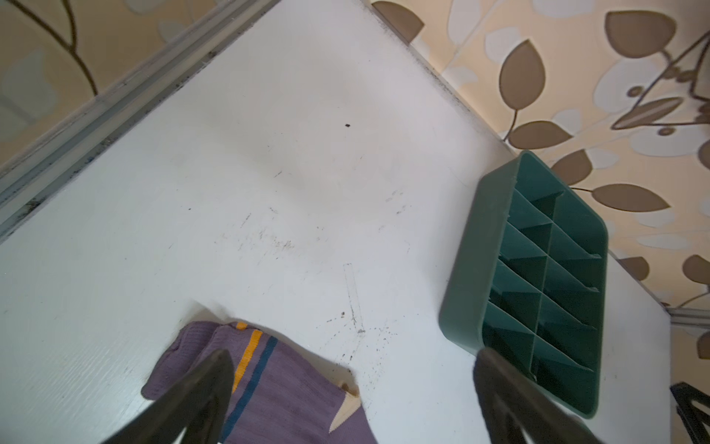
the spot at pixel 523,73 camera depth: 0.432 m
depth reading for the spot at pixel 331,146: 0.359 m
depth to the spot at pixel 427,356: 0.352 m
